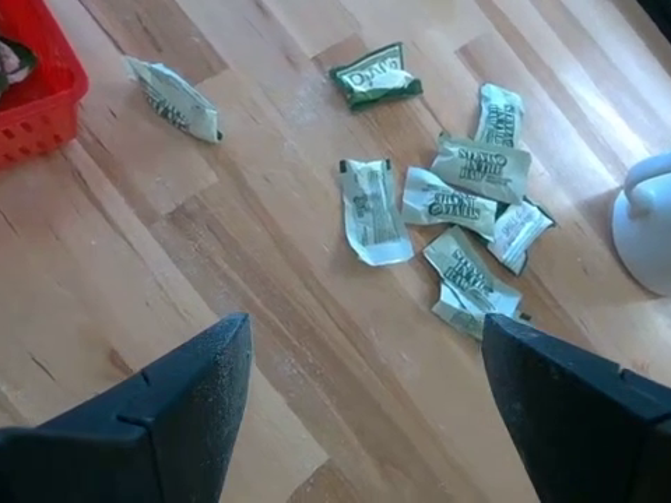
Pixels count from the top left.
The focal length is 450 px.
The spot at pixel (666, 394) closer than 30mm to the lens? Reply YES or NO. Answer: NO
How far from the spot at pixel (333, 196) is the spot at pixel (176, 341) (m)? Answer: The distance from the spot at pixel (176, 341) to the spot at pixel (333, 196) is 0.111m.
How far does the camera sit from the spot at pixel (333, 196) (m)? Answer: From the viewpoint of this photo, the spot at pixel (333, 196) is 0.252m away.
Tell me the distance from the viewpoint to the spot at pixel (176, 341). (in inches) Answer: Measured from the camera, the spot at pixel (176, 341) is 8.4in away.
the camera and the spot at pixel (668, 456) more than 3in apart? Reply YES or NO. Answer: NO
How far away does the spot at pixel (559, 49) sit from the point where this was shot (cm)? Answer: The spot at pixel (559, 49) is at a depth of 32.9cm.
